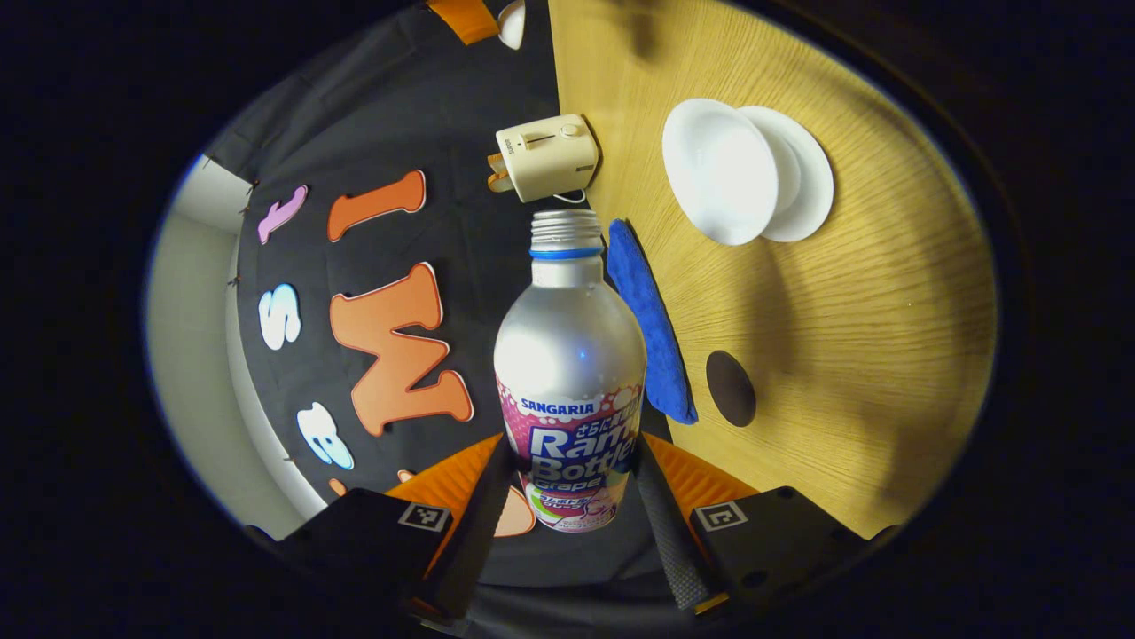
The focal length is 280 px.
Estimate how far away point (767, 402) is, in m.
0.190
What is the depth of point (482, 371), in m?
0.528
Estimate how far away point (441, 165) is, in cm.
49.5
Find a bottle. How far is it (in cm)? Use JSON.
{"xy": [569, 353], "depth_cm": 8.6}
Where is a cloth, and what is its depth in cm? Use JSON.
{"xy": [668, 387], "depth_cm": 39.6}
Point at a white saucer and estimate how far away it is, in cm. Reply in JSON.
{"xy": [798, 229], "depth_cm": 10.0}
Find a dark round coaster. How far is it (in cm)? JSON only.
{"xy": [731, 387], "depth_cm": 24.9}
